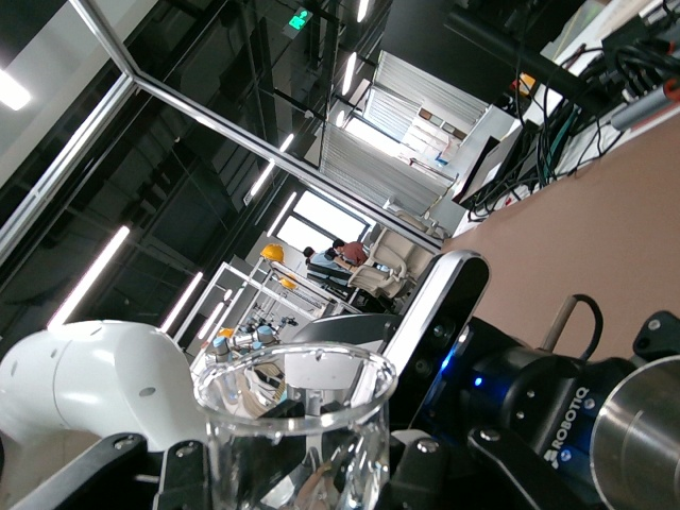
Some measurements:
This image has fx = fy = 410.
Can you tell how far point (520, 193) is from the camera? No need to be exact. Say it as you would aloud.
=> Ninety-four centimetres.
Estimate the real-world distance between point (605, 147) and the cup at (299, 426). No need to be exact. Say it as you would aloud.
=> Seventy-four centimetres.
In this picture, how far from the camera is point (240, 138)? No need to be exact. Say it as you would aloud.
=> One hundred thirty-one centimetres.
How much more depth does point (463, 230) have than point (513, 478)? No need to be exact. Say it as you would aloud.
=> One hundred seven centimetres.
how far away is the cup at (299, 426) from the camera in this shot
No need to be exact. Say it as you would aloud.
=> Nine centimetres.
